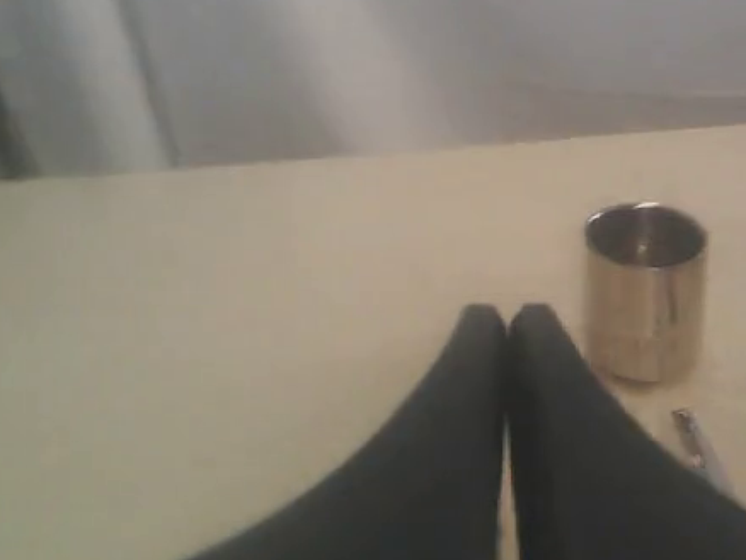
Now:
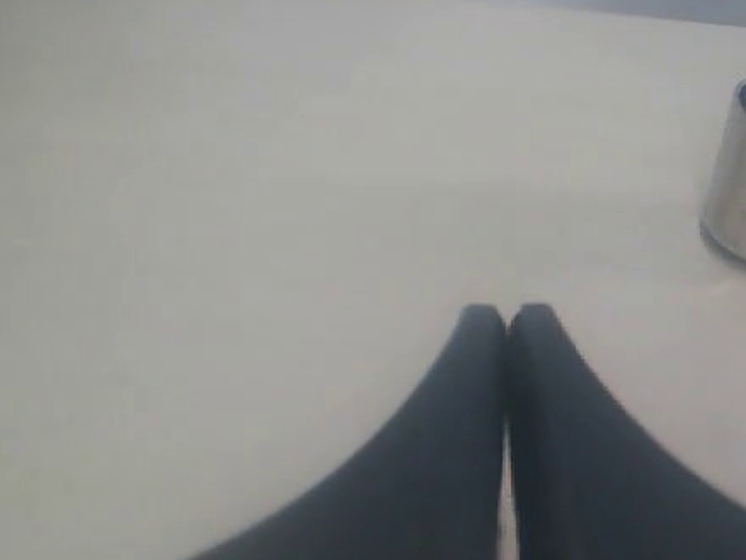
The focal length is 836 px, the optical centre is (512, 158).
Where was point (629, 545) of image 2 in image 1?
on the gripper
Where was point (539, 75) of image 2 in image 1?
[419, 224]
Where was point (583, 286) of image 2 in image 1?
hidden
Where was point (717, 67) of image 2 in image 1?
[584, 181]
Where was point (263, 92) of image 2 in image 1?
[147, 300]
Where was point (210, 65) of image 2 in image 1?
[90, 282]
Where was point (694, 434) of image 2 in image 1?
out of view
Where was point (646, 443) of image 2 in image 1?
on the gripper
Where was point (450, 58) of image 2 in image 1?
[331, 224]
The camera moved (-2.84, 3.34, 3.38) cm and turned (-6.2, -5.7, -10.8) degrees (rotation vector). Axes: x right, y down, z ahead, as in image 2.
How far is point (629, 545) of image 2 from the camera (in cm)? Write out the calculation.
Match in image 1: it moves with the camera, so can't triangulate
Depth by eye ≈ 5.9 cm
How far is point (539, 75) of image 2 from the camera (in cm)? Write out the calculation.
Match in image 1: (419, 224)
Lens distortion: small
Corrected for the turn = (419, 224) rotated by (6.2, 5.7, 10.8) degrees = (500, 123)
Disparity in y = 123 - 75 = 48 px
Pixels from centre = 123 - 158 = -35 px
Depth = (focal length · move down - pixels from centre · move ahead) / disparity = (836 · 3.34 - (-35) · 3.38) / 48 = (2792.24 - (-118.3)) / 48 = 2910.54 / 48 = 60.6 cm
